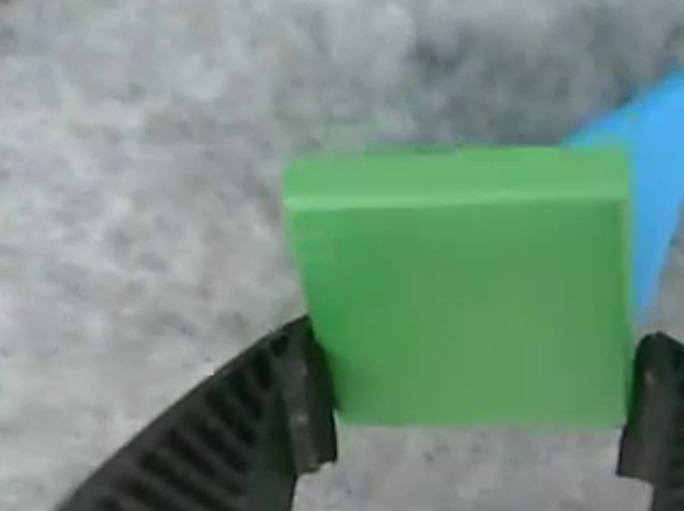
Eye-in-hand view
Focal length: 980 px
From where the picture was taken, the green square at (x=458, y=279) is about 4.3in away.
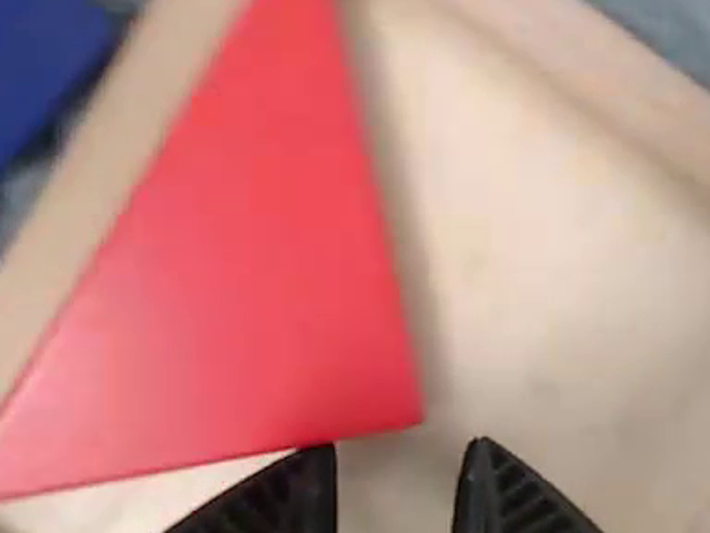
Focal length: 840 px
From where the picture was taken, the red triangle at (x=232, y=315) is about 5.0in away.
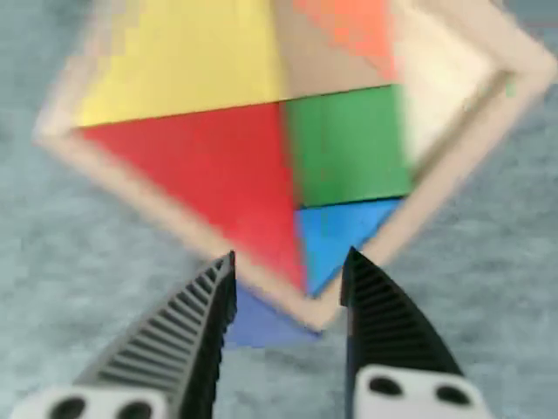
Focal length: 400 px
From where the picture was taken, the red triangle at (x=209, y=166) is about 4.7in away.
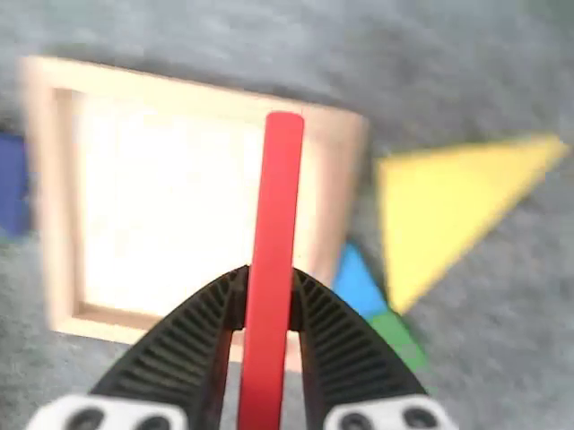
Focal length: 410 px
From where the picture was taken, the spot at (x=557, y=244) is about 7.0in away.
